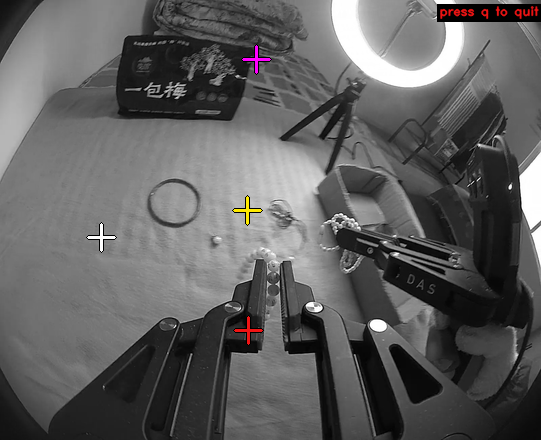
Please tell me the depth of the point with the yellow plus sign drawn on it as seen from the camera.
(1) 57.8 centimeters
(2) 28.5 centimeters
2
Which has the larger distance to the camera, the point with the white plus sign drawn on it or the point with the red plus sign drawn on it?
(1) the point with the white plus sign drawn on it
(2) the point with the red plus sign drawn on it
1
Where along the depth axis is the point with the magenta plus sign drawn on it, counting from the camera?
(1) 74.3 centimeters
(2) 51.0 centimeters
1
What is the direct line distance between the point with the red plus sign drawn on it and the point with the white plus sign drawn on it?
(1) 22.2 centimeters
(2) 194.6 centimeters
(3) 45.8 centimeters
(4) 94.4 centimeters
1
